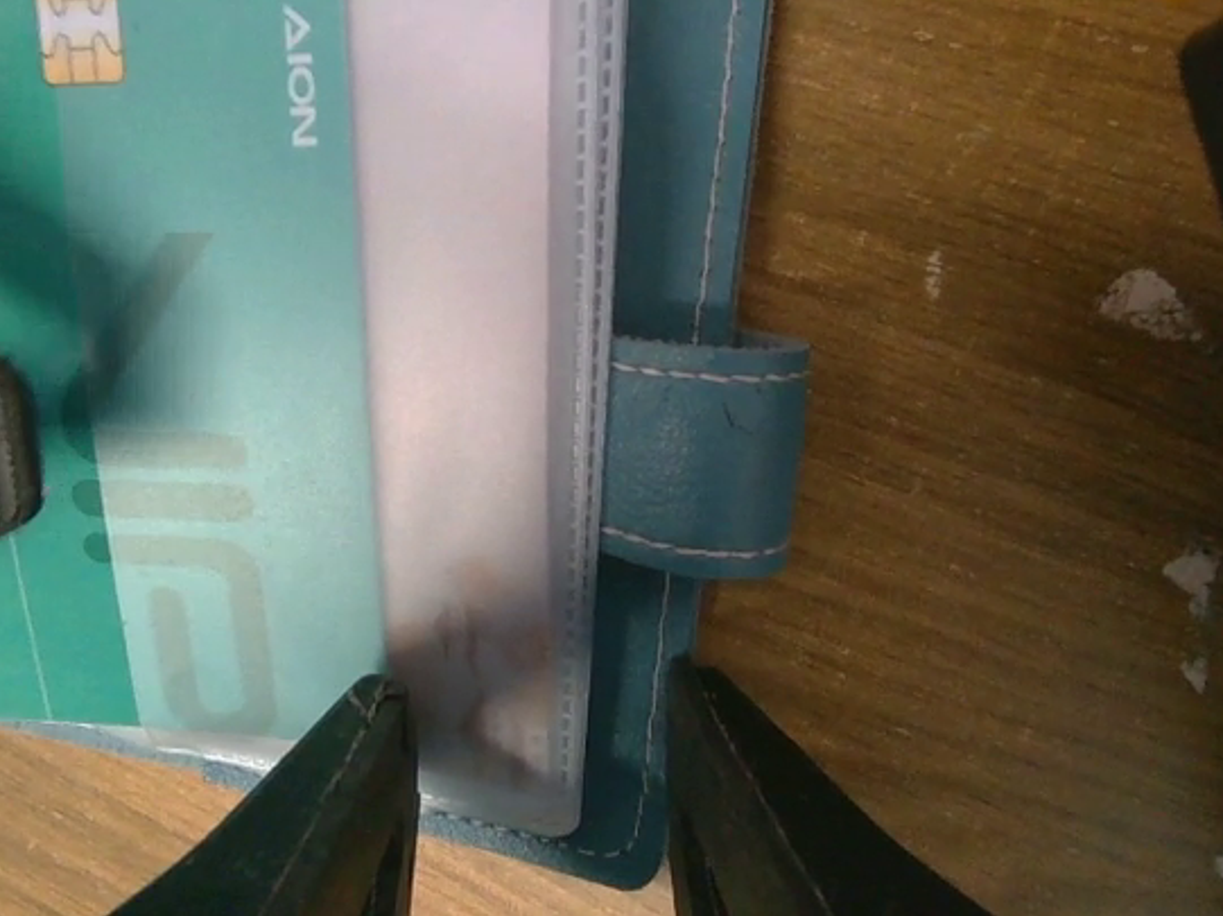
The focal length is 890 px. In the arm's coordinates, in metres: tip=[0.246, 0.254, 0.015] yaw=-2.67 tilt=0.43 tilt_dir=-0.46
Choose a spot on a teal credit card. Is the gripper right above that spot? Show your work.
Teal credit card: at (89, 102)
Going straight down, the gripper lands at: (541, 721)
Offset right in the picture ≈ -0.038 m
Offset up in the picture ≈ 0.064 m
Picture right, in the arm's axes = (cos(yaw), sin(yaw)) = (cos(-2.67), sin(-2.67)) = (-0.891, -0.454)
Picture up, in the arm's axes = (-sin(yaw), cos(yaw)) = (0.454, -0.891)
Move = offset right × picture right + offset up × picture up = -0.038 × (-0.891, -0.454) + 0.064 × (0.454, -0.891) = (0.063, -0.040) m
Goal = tip + move = (0.246, 0.254) + (0.063, -0.040) = (0.309, 0.214) m
Length of the move = √(0.063² + (-0.040)²) = 0.075 m
Lined up (within 0.02 m)? 0.075 ≥ 0.02, so no
